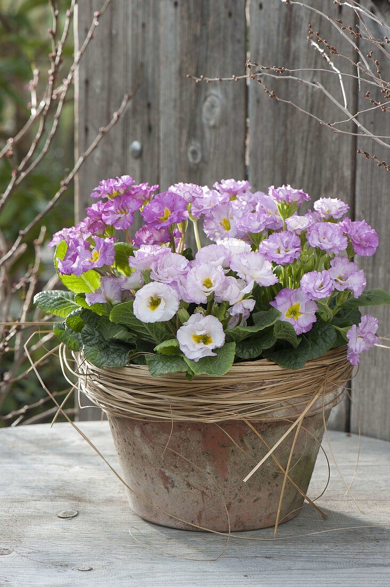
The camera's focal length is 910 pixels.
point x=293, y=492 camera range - 74.6 centimeters
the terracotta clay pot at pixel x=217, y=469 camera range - 70.7 centimeters
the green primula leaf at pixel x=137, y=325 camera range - 69.2 centimeters
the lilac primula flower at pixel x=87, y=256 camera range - 69.1 centimeters
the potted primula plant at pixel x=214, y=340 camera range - 66.2 centimeters
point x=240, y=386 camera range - 68.1 centimeters
